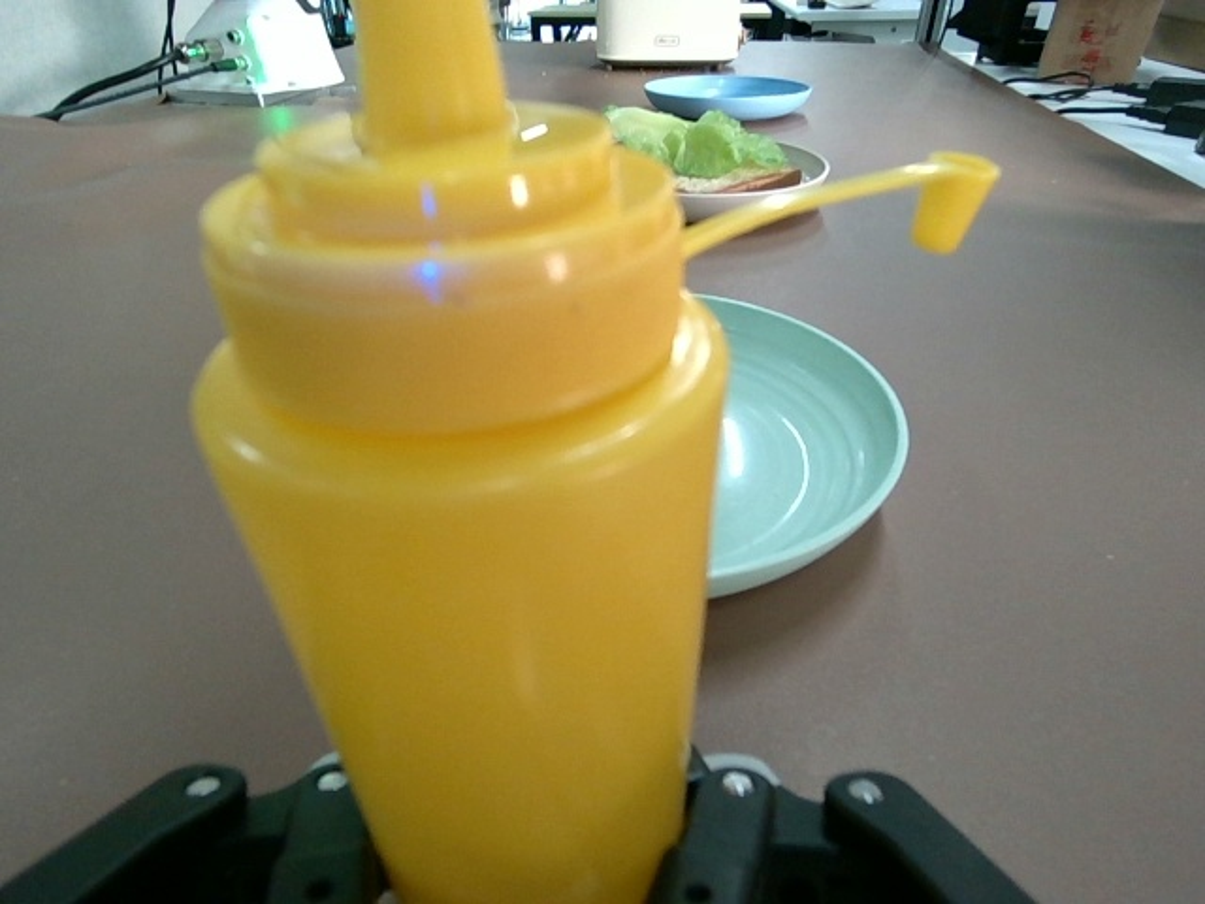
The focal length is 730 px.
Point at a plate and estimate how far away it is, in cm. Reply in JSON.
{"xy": [746, 98], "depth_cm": 80.7}
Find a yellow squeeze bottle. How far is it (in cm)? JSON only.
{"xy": [458, 403], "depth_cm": 6.0}
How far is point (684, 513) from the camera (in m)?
0.074
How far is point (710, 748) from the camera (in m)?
0.127
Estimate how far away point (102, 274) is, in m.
0.447
